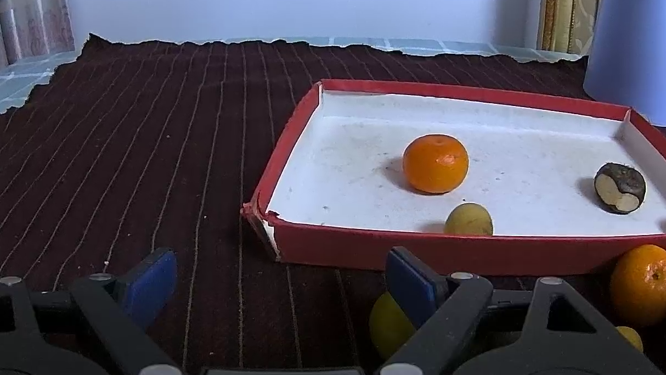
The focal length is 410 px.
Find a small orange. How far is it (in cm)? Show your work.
Pixel: (433, 160)
Edge pixels: (435, 134), (435, 194)
Span in pixels = 194 - 134 = 60 px
Actual span ≈ 3.9 cm
Depth = focal length × actual span / span in pixels = 410 × 3.9 / 60 = 26.6 cm
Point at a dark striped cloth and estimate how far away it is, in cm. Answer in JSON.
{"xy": [144, 148], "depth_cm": 33.2}
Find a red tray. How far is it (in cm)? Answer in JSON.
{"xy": [333, 200], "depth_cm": 25.7}
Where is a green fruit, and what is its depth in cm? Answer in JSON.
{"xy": [390, 329], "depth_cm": 14.5}
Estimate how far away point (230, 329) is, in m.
0.176
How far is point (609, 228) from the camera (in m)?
0.204
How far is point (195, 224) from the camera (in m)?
0.243
